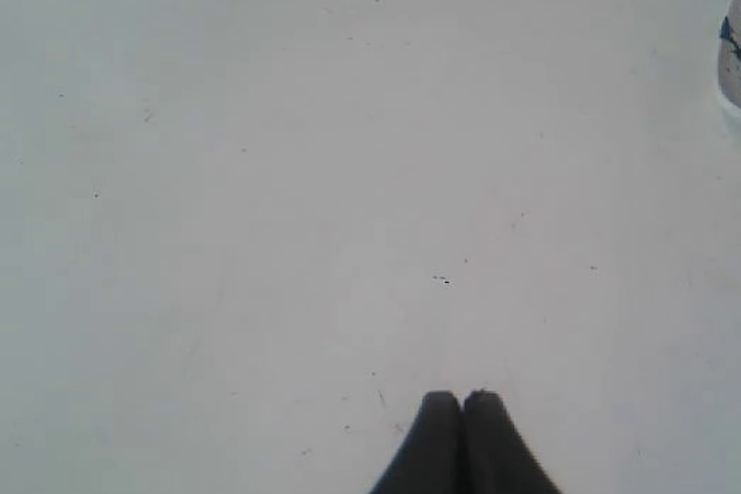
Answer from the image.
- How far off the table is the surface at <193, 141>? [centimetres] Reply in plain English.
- Its height is 0.0 cm.
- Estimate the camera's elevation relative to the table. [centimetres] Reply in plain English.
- It's 24.1 cm up.
